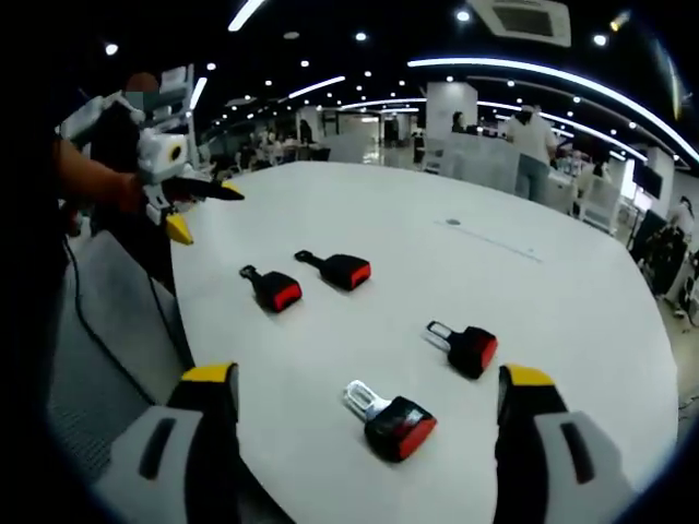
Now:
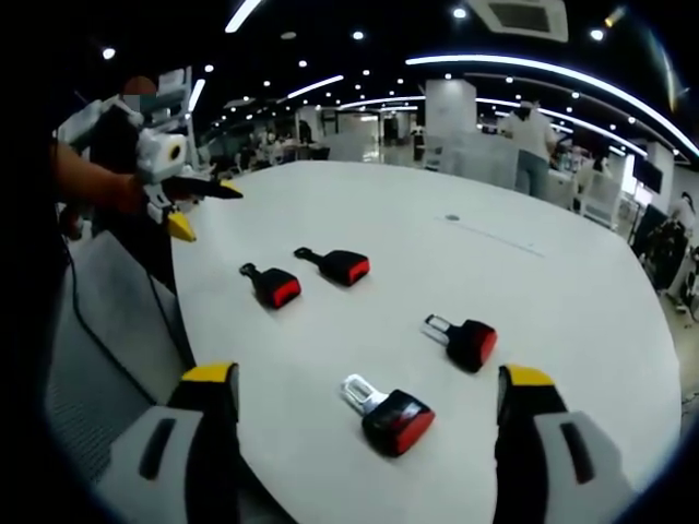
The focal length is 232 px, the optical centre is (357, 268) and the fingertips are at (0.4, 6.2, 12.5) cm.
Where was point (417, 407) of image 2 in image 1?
[420, 414]
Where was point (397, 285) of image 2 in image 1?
[398, 290]
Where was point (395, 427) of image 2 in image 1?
[397, 434]
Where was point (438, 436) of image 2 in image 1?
[440, 442]
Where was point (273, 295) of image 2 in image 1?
[274, 298]
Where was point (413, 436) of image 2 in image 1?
[415, 442]
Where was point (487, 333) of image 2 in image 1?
[488, 340]
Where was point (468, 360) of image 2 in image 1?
[469, 367]
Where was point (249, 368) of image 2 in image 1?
[248, 371]
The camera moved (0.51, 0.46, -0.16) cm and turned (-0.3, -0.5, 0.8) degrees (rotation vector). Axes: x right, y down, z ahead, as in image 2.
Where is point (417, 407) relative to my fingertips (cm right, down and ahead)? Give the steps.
Same point in image 1: (420, 414)
Lens distortion: too large to triangulate
Depth ~ 15.8 cm
Right of the camera ~ 4.9 cm
Down from the camera ~ 11.3 cm
Offset = (right, down, depth) - fingertips = (4.9, 11.3, 15.8) - (0.4, 6.2, 12.5) = (4.5, 5.1, 3.3) cm
Would the fingertips close on that exact spot? no
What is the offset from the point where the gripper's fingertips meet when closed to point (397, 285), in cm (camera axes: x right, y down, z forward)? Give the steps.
Same point in image 1: (398, 290)
Lens distortion: small
Corrected for the turn = (398, 290) rotated by (0.3, 0.5, -0.8) degrees = (400, 288)
Parallax in x = 400 - 397 = 3 px, too small to triangulate
Depth ~ 33.7 cm
Right of the camera = (x - centre x) * depth / focal length = (397 - 357) * 33.7 / 232 = 5.8 cm
Down from the camera = (y - centre y) * depth / focal length = (285 - 268) * 33.7 / 232 = 2.5 cm
Offset = (right, down, depth) - fingertips = (5.8, 2.5, 33.7) - (0.4, 6.2, 12.5) = (5.4, -3.7, 21.2) cm
Would the fingertips close on that exact spot? no
